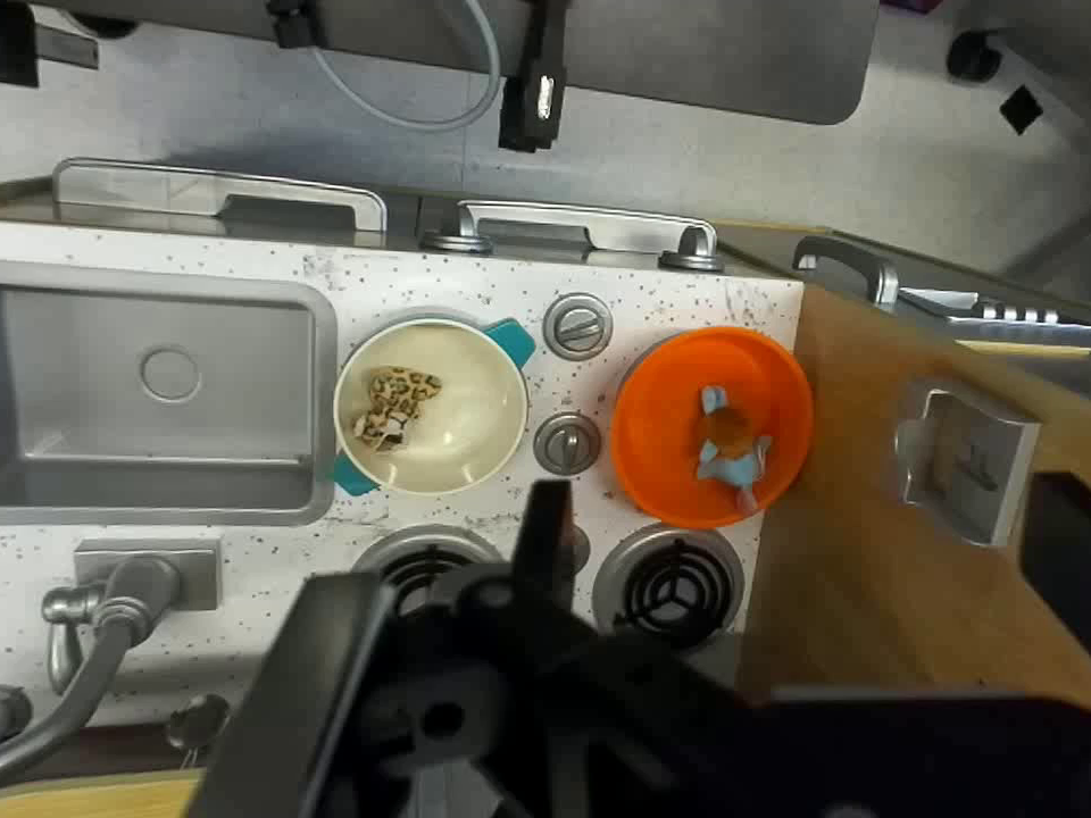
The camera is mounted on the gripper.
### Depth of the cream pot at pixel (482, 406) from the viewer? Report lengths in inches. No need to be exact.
That's 23 in.

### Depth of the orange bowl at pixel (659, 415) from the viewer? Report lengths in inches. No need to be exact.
That's 25 in.

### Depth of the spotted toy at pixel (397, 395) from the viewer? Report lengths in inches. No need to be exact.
That's 22 in.

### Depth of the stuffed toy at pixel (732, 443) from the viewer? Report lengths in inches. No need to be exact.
That's 26 in.

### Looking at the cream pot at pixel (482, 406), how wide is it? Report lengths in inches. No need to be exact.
Somewhere near 5 in.

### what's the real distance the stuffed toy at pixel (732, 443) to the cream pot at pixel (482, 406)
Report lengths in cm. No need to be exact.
They're about 19 cm apart.

